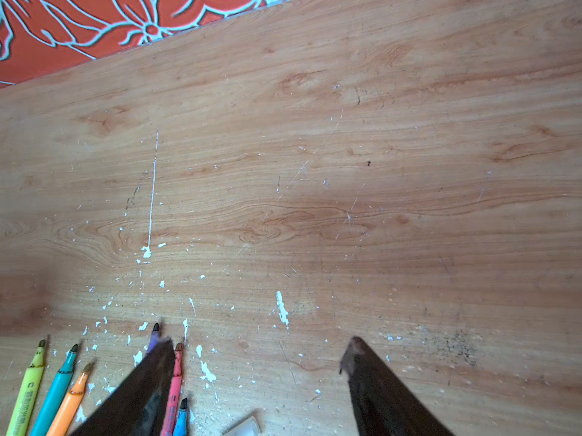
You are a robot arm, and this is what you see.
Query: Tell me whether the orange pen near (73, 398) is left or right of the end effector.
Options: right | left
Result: left
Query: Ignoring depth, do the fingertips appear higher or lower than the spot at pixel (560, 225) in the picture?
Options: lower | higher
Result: lower
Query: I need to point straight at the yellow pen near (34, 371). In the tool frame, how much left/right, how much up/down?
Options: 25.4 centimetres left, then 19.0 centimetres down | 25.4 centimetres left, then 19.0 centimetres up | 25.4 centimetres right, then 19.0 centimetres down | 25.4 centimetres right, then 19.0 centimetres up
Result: 25.4 centimetres left, then 19.0 centimetres down
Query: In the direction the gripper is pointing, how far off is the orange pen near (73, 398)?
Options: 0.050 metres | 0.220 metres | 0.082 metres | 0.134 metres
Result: 0.082 metres
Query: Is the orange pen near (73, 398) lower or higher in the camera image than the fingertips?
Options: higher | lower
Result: lower
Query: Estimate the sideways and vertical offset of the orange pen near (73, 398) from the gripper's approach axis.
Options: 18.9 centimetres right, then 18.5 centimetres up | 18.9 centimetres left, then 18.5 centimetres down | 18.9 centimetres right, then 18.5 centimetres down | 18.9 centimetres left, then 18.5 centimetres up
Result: 18.9 centimetres left, then 18.5 centimetres down
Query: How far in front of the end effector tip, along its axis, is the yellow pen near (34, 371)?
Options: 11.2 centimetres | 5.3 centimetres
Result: 11.2 centimetres
